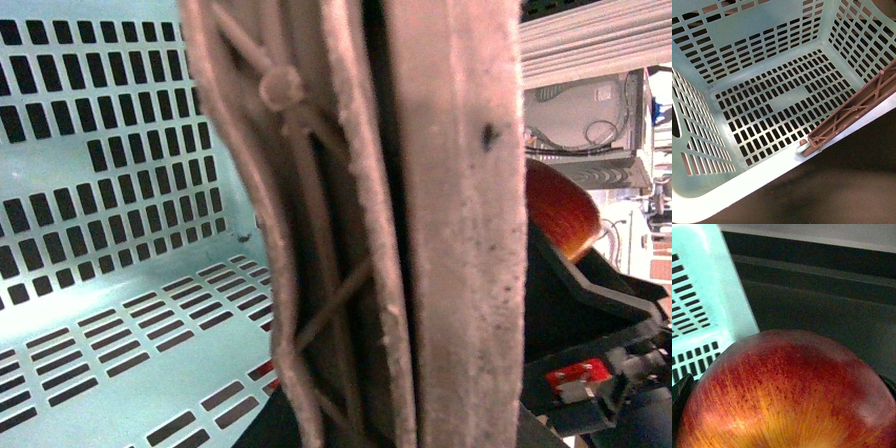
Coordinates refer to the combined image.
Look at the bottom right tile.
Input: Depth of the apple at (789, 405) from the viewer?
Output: Around 62 mm
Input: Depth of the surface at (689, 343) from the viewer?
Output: Around 345 mm
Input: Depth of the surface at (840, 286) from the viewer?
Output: Around 618 mm
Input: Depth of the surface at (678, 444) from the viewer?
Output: Around 73 mm
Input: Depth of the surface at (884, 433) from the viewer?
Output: Around 69 mm
